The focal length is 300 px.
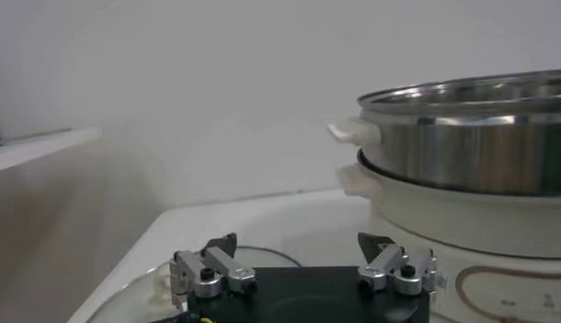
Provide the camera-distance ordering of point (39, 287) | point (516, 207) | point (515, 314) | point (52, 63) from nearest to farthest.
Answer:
point (516, 207)
point (515, 314)
point (52, 63)
point (39, 287)

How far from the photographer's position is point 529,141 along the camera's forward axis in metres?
0.211

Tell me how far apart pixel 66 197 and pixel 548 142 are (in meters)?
0.840

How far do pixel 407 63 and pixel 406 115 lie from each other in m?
0.433

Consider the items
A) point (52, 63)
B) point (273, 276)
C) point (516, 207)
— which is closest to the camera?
point (273, 276)

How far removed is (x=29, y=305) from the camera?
0.761 m

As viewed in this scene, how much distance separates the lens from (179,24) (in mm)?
601

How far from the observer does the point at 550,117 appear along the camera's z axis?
0.668 ft

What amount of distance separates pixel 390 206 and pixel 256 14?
0.475 m

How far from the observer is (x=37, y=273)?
2.427 ft

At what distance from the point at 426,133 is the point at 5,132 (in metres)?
0.808

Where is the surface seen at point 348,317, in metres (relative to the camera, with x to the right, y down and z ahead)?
(0.030, 0.070, 0.133)

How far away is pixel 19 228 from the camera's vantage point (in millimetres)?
706

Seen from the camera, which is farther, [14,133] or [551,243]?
[14,133]

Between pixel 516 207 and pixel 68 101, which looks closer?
pixel 516 207

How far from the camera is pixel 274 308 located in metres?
0.142

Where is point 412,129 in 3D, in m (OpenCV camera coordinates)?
(0.116, -0.028, 0.264)

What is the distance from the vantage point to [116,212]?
705 mm

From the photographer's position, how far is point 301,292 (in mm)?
153

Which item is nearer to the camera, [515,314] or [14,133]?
[515,314]

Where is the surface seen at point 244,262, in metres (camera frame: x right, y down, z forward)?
(-0.054, 0.149, 0.443)

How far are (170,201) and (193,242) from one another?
0.655 ft

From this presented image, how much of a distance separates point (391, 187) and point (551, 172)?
12.1 centimetres
